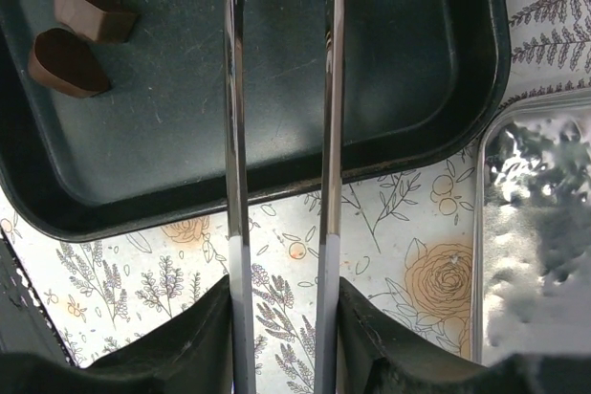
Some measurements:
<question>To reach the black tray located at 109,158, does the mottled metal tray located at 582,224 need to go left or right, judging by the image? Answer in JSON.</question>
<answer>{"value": "left"}</answer>
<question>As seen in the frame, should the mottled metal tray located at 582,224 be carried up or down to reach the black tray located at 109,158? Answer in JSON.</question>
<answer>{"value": "up"}</answer>
